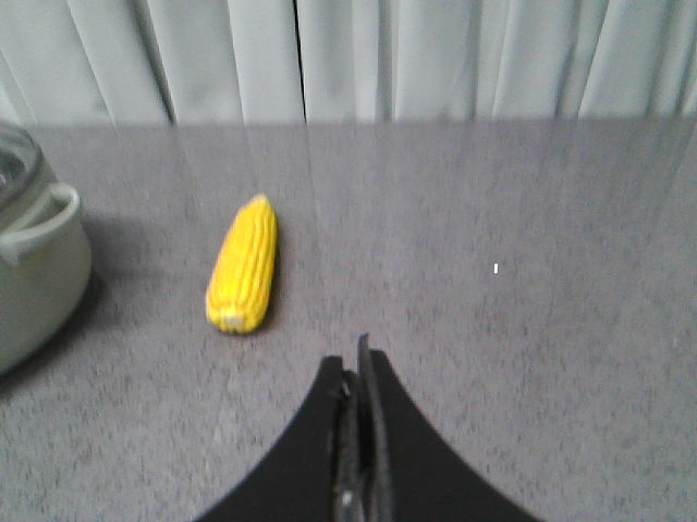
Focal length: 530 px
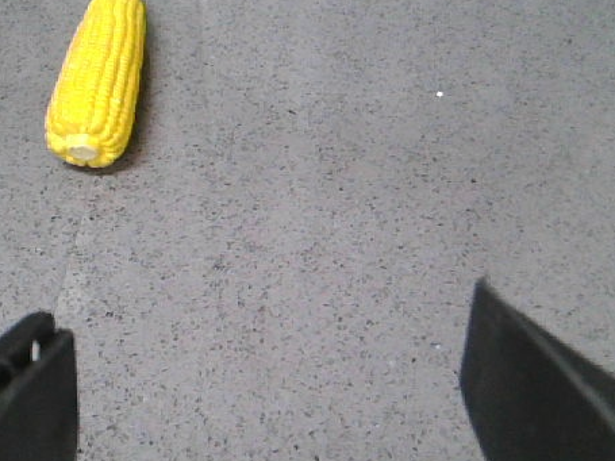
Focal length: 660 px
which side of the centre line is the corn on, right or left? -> left
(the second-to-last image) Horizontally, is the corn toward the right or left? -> left
